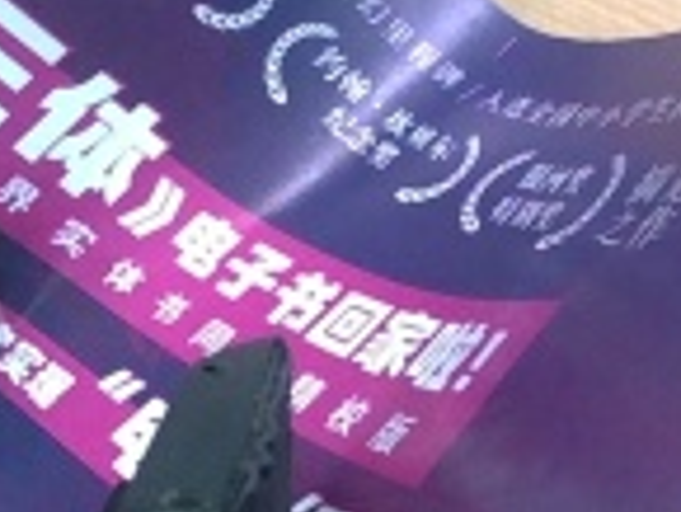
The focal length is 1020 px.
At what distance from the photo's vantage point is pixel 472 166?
0.411 ft

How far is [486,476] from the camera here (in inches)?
3.06

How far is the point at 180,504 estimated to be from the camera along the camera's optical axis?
6.9 cm

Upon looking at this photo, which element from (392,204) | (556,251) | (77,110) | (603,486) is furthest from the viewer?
(77,110)

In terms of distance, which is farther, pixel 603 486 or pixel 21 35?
pixel 21 35

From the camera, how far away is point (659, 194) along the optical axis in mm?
88

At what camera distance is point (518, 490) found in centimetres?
7.3

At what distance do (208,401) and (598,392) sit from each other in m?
0.030

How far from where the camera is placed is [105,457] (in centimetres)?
11.1

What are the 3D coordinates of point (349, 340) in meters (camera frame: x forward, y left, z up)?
(0.108, -0.001, -0.009)

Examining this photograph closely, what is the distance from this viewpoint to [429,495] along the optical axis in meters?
0.083

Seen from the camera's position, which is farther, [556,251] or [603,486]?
[556,251]

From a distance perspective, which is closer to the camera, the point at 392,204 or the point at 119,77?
the point at 392,204

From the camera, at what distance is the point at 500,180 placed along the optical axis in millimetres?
116

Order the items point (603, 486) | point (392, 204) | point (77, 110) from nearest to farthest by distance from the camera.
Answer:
point (603, 486) → point (392, 204) → point (77, 110)

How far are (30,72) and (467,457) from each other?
0.316ft

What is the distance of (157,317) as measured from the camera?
0.127m

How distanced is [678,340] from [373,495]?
1.24 inches

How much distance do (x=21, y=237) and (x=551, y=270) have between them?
86 mm

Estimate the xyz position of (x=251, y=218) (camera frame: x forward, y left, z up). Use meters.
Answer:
(0.137, 0.012, 0.005)

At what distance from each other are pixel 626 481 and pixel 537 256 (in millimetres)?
34

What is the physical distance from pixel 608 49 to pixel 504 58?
2.4 cm

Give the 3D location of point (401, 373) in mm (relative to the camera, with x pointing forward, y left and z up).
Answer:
(97, -6, -11)
